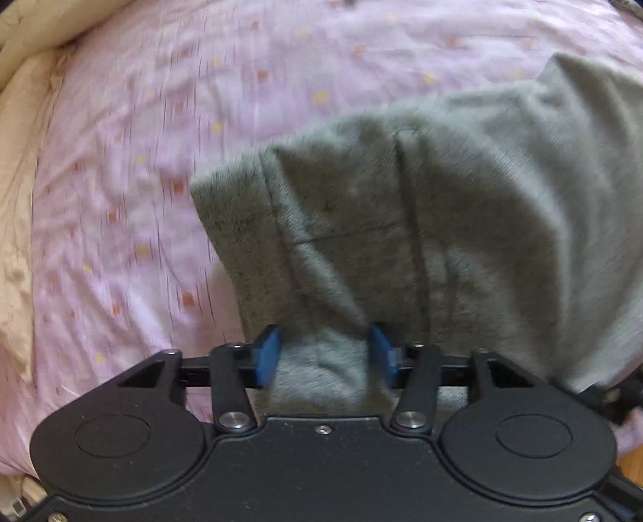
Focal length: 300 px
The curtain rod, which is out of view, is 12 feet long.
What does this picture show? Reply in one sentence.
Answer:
A black gripper with blue-padded fingers is positioned over a grey garment lying on a pale pink-purple patterned sheet.
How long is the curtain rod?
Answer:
12 feet
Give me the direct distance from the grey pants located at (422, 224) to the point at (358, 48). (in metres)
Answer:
0.165
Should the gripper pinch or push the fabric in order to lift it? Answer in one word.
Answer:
Pinch
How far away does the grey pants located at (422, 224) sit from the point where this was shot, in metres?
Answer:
0.128
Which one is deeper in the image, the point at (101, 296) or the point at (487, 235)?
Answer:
point at (101, 296)
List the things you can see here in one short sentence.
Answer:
A grey piece of clothing, a pinkish-purple patterned sheet, some cream fabric and a black gripper with blue pads are in view.
